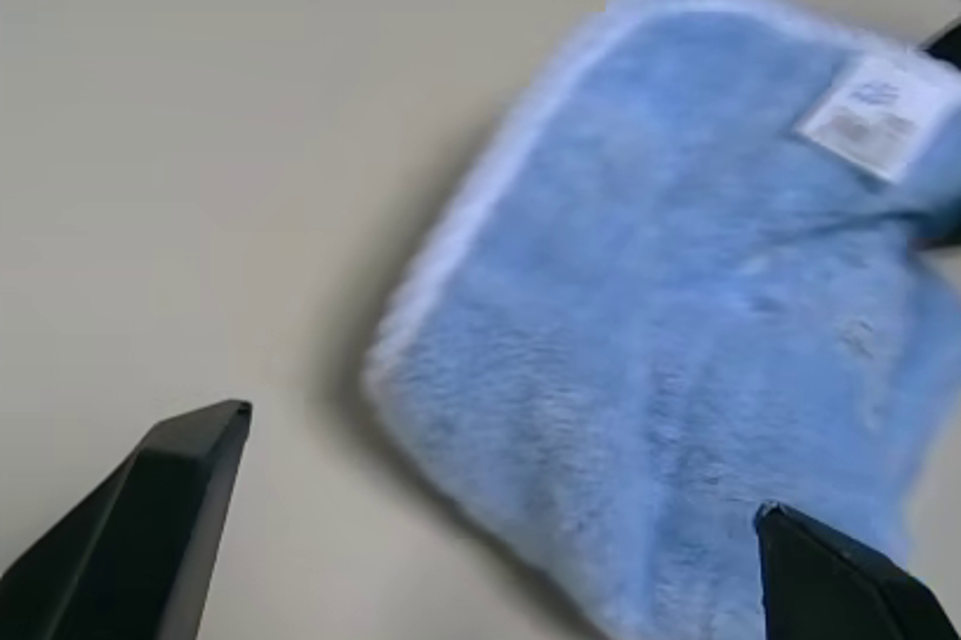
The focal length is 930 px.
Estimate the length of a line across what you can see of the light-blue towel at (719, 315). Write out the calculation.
Real size: about 12.5 cm
Endpoints: (479, 167), (928, 444)
Size in the image = sqrt((928 - 479)^2 + (444 - 167)^2) = 528 px
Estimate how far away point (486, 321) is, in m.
0.195
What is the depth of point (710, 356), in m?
0.208
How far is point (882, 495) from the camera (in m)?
0.206
